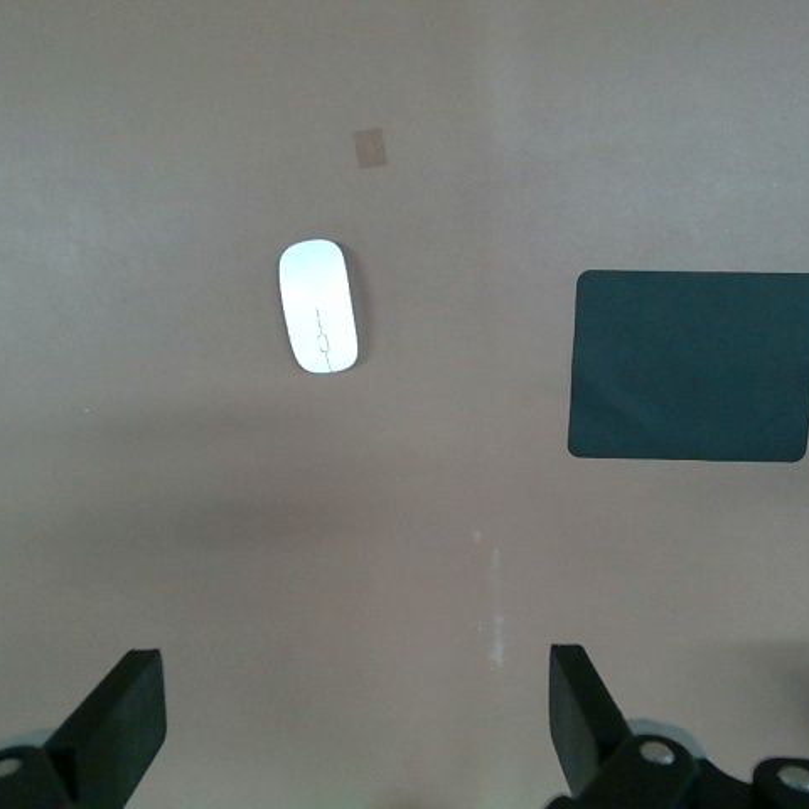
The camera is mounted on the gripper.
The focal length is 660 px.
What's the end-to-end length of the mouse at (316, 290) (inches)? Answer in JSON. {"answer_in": 4.5}
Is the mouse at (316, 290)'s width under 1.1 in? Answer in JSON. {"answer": false}
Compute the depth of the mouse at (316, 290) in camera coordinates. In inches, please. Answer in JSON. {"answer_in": 21.9}
